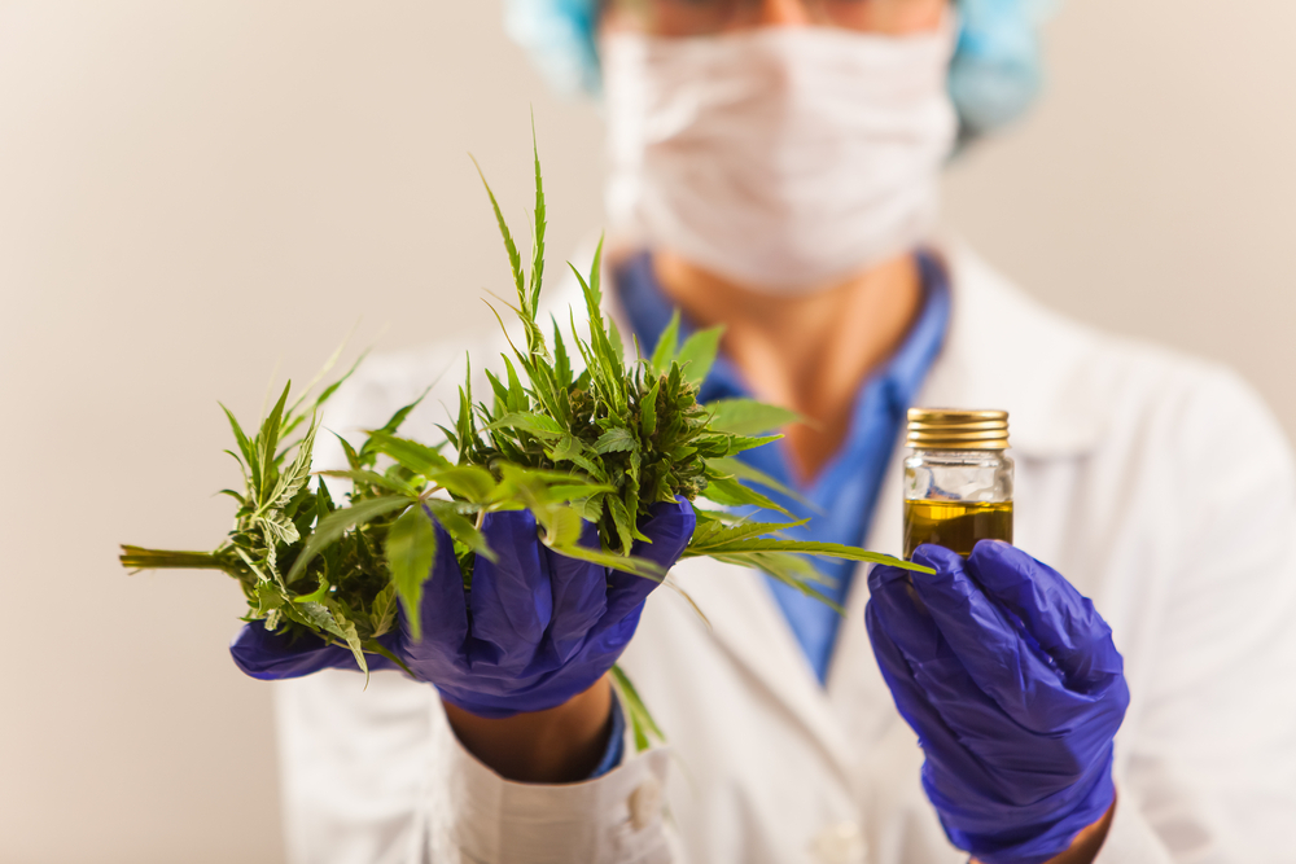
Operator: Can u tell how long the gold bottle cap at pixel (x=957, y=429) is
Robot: 0.030 metres.
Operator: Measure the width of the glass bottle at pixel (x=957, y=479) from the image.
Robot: 0.034 metres.
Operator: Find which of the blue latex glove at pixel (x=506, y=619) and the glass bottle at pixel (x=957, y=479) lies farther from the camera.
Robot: The glass bottle.
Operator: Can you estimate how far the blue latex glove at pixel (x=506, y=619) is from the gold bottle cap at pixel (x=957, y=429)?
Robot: 0.146 metres.
